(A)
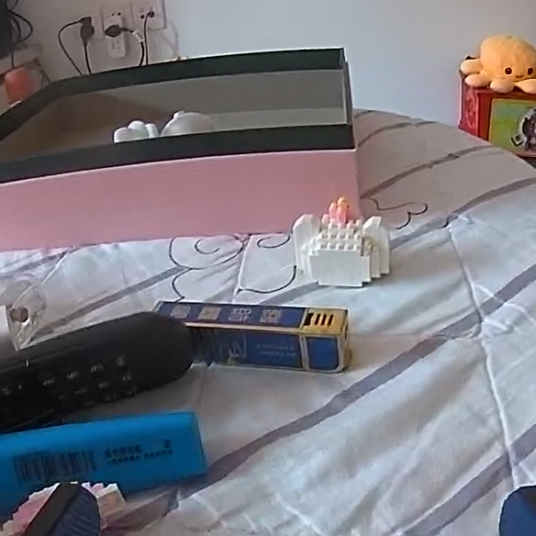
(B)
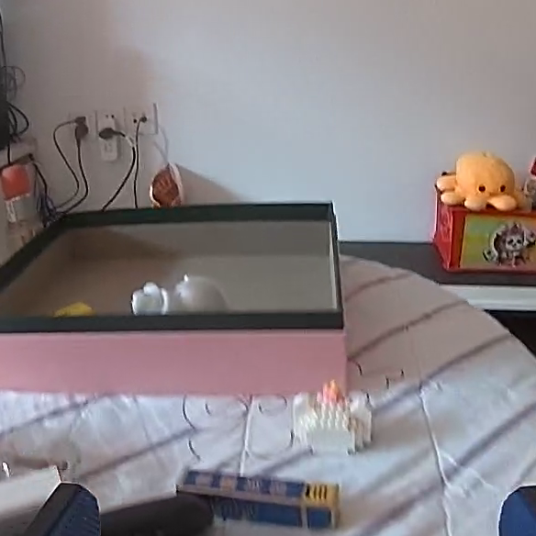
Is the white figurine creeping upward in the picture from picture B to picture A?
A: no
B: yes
B
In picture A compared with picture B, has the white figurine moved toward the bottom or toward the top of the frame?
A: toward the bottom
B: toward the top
B
